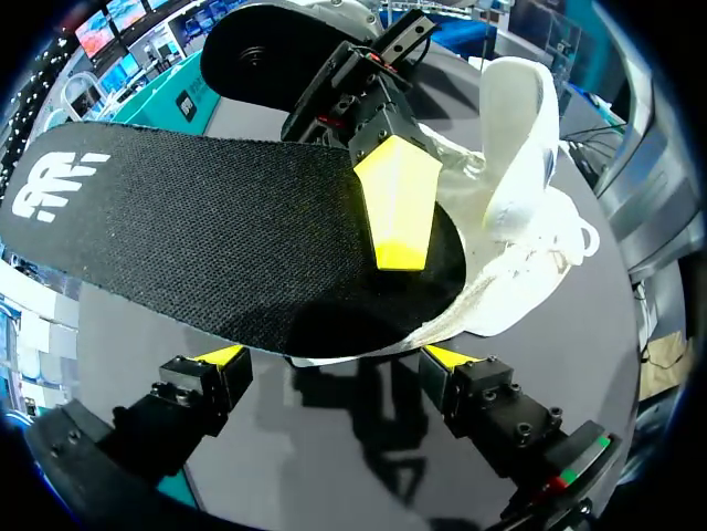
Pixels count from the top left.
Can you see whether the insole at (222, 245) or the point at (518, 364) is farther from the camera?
the point at (518, 364)
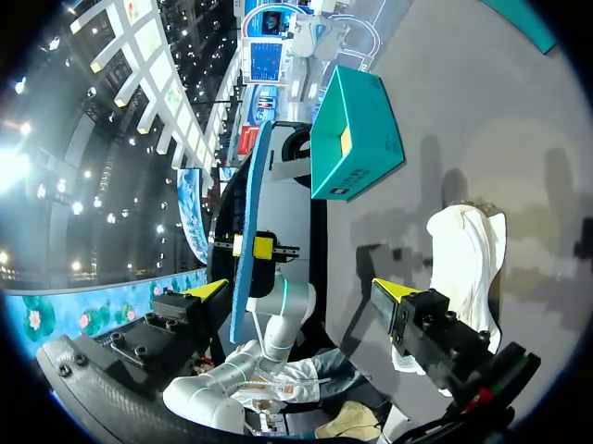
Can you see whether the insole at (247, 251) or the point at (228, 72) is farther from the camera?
the point at (228, 72)
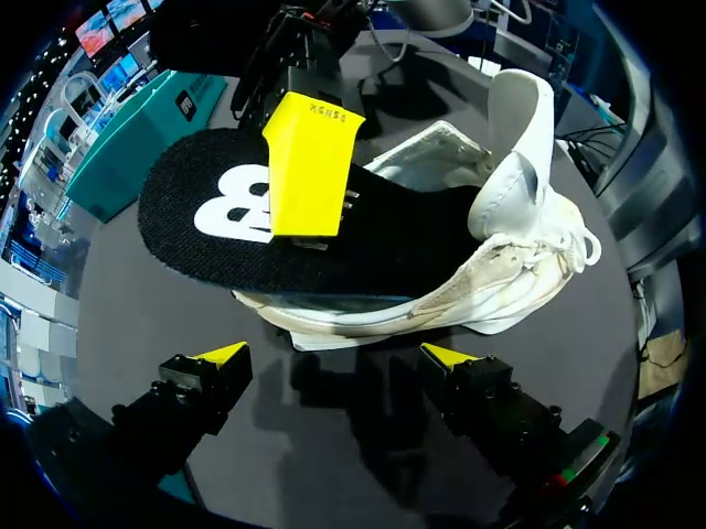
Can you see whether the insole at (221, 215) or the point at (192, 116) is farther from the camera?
the point at (192, 116)
